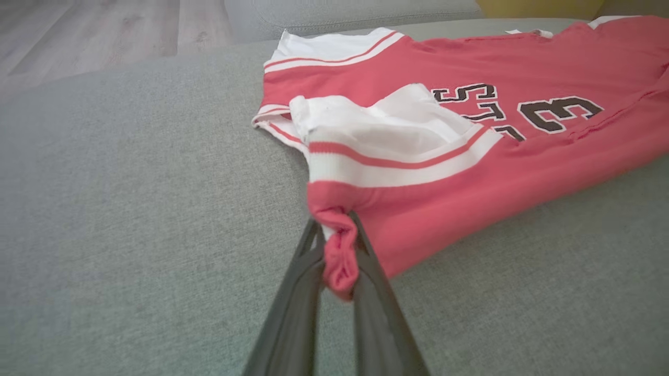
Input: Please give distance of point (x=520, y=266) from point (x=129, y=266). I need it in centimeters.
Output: 22.0 cm.
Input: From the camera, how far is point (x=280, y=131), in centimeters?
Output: 19.3 cm.
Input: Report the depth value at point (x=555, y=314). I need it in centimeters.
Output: 13.3 cm.
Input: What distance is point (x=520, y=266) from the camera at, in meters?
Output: 0.145 m.
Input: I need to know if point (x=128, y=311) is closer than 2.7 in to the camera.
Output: No.
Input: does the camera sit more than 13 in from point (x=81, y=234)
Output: No.
